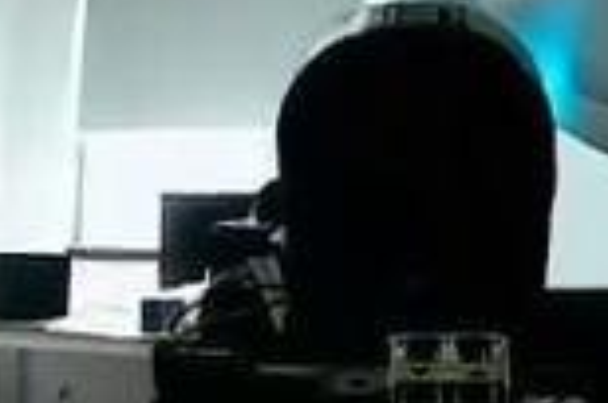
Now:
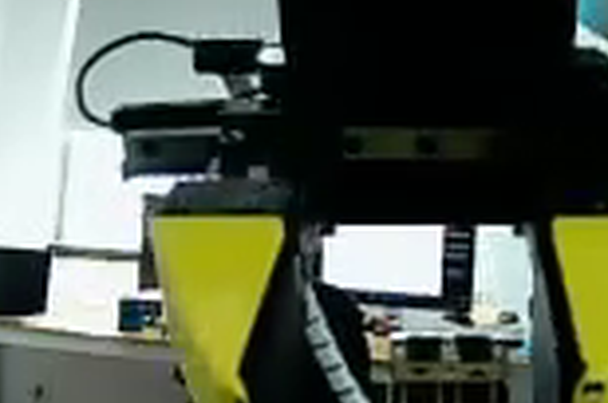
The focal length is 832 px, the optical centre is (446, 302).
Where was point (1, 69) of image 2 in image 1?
[12, 75]
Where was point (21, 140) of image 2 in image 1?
[35, 144]
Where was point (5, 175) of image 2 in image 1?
[21, 180]
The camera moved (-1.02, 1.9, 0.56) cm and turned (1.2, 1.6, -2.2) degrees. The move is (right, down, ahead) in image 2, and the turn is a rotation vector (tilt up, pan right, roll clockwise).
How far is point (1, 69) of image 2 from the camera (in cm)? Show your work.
Match in image 1: (12, 75)
Lens distortion: too large to triangulate
Estimated depth: about 300.5 cm
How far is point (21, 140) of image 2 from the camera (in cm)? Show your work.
Match in image 1: (35, 144)
Lens distortion: too large to triangulate
Estimated depth: about 303.8 cm
